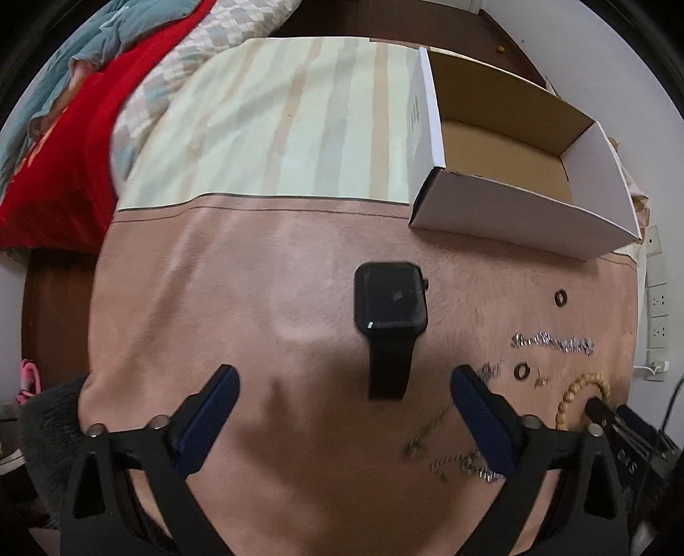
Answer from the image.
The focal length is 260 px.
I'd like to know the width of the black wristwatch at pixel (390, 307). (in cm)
roughly 2.9 centimetres
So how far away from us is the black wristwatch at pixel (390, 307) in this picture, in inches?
roughly 4.5 inches
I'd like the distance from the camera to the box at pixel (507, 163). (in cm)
roughly 17.4 centimetres
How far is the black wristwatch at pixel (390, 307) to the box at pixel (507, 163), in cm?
roughly 17.7 centimetres
